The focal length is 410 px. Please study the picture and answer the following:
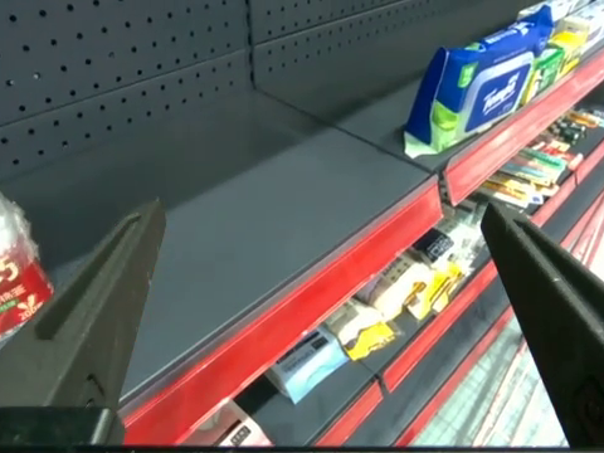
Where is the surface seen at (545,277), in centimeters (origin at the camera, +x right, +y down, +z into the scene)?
(5.7, 1.2, 9.9)

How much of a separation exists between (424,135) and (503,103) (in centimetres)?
10.4

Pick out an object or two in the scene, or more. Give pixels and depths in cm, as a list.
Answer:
- bare grey shelf board [308, 189]: 41.5 cm

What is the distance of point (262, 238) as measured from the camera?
36.2 centimetres

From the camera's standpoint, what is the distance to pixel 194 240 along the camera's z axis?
0.36 meters

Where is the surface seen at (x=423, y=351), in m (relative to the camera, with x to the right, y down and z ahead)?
(0.230, 0.240, 0.796)

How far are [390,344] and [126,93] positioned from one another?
59.0 centimetres

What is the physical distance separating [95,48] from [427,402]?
1048mm

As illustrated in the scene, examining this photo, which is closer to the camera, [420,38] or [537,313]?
[537,313]

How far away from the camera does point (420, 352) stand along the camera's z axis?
79.4 cm

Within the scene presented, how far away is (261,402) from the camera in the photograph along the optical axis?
682mm

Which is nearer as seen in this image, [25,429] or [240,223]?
[25,429]

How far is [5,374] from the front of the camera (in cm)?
7.1

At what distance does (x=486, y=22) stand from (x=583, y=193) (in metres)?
1.06

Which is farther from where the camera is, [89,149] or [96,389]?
[89,149]

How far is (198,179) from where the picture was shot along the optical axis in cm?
43.2

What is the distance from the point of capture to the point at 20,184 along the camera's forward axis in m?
0.43

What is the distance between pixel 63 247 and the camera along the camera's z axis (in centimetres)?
35.7
